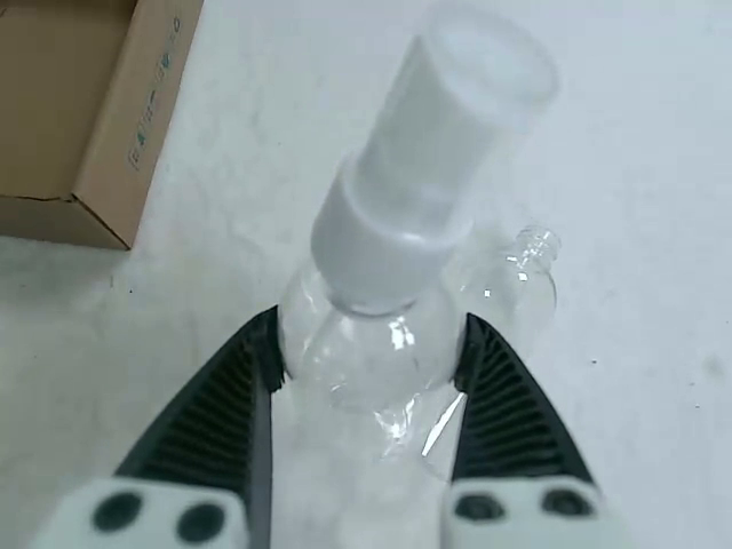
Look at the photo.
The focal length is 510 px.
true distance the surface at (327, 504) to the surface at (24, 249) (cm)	16
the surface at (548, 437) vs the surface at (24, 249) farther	surface at (24, 249)
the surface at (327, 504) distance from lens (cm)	20
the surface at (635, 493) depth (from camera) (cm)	21
